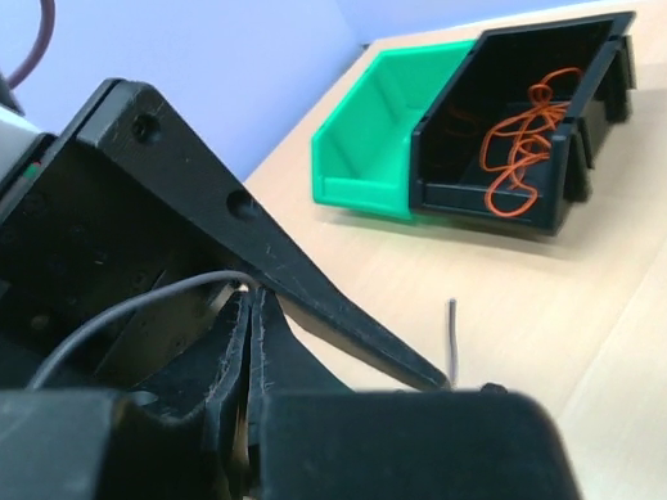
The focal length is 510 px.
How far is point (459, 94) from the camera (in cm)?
43.2
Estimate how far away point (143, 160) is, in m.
0.13
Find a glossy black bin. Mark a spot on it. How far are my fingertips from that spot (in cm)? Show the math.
Where the fingertips would meet: pixel (254, 303), depth: about 14.9 cm
Glossy black bin: pixel (489, 91), depth: about 46.1 cm
Forward = object depth - fingertip depth = 46.1 - 14.9 = 31.2 cm
Right of the fingertips: about 20.3 cm
Down from the fingertips: about -15.2 cm
Distance = sqrt(forward^2 + right^2 + down^2) = sqrt(31.2^2 + 20.3^2 + (-15.2)^2) = 40.2 cm
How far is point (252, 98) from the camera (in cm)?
75.3
